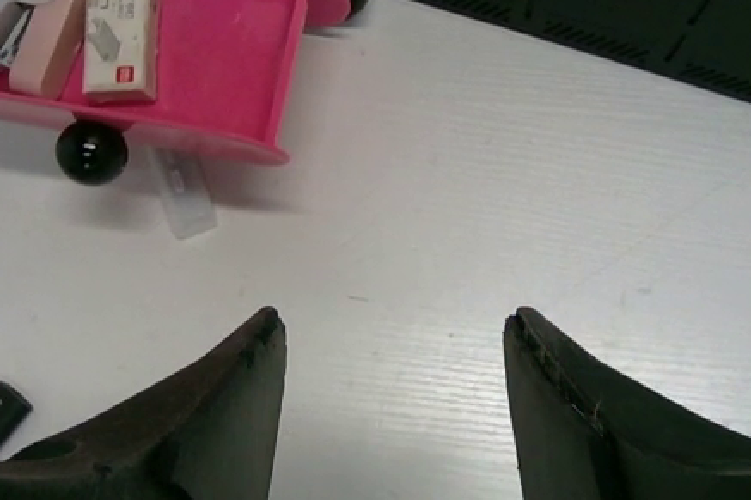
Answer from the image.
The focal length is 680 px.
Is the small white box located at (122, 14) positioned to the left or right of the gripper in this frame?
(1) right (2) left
(2)

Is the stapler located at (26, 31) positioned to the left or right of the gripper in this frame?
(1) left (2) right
(1)

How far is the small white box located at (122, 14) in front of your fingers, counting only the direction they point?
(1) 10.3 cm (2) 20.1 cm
(2)

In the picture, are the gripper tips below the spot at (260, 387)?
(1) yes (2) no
(2)

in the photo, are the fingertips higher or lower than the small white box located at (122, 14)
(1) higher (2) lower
(2)

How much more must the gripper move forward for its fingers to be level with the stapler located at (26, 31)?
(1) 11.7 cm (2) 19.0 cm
(2)

